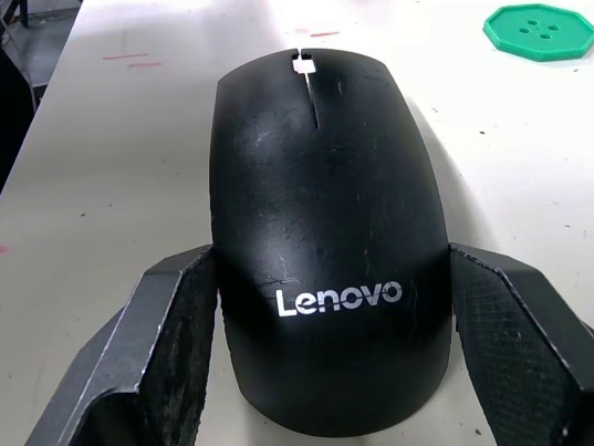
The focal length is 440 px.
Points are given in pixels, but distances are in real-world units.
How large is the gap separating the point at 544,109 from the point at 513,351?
0.431 ft

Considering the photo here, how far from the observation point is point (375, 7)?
0.235 meters

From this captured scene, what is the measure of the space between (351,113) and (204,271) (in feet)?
0.178

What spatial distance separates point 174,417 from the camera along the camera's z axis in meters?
0.063

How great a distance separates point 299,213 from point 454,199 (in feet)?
0.215

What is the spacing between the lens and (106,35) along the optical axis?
0.765 ft

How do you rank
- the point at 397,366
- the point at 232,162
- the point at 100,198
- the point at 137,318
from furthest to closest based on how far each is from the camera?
the point at 100,198 → the point at 232,162 → the point at 397,366 → the point at 137,318

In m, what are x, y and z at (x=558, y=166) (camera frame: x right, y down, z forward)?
(0.087, -0.019, 0.145)

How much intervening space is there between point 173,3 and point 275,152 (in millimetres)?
201

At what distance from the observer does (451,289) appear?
3.77 inches

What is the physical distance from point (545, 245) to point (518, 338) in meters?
0.069

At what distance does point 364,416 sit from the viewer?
92 mm

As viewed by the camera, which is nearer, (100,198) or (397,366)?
(397,366)

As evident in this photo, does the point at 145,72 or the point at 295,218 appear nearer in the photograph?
the point at 295,218

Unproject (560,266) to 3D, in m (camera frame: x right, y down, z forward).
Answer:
(0.072, 0.012, 0.119)

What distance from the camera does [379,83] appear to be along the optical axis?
12.4 cm

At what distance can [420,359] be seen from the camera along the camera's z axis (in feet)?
0.287

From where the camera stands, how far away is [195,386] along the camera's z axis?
0.075 m

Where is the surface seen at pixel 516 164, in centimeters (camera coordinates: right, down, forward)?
(7.3, -2.0, 14.6)

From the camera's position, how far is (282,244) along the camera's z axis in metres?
0.091

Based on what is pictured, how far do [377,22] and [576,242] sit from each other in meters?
0.150

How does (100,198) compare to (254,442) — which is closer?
(254,442)

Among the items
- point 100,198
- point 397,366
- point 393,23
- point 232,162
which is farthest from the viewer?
point 393,23
